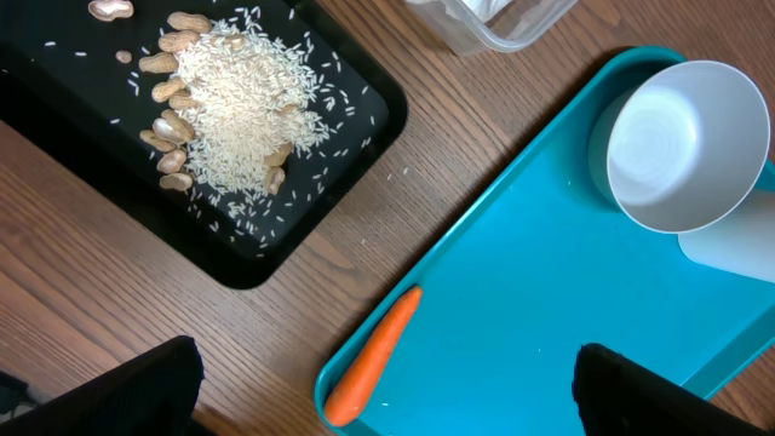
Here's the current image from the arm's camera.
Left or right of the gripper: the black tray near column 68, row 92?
left
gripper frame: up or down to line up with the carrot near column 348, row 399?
down
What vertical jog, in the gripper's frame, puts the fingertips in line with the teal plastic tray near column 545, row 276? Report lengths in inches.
down: 4.8
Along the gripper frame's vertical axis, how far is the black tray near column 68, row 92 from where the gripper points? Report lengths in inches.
up: 1.2
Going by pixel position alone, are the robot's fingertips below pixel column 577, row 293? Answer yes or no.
Yes.
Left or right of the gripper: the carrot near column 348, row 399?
left
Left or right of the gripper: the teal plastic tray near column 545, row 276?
right
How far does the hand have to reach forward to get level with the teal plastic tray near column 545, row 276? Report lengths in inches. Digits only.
8.4
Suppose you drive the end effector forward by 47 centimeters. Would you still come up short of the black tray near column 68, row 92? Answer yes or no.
No.
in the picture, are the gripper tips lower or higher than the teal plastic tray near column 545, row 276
Lower.
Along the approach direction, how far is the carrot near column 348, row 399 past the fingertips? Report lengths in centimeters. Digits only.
15.2
